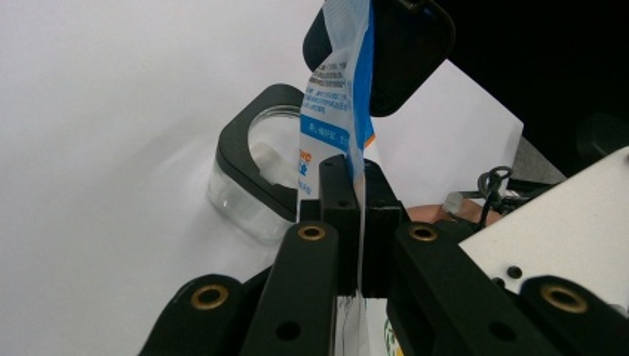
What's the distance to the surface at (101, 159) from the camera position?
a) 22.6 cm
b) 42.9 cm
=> a
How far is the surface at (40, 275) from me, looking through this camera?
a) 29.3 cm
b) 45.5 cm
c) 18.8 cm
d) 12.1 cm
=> c
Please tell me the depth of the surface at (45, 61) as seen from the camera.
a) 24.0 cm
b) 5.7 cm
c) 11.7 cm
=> a
